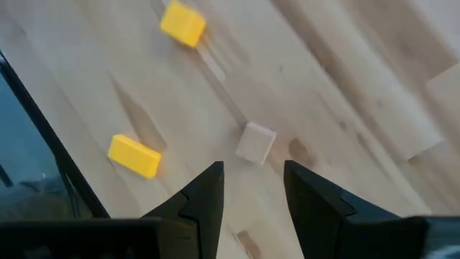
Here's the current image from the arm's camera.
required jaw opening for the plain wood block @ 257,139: 3.1 centimetres
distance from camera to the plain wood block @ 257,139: 24.0 centimetres
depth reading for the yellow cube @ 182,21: 22.3 centimetres
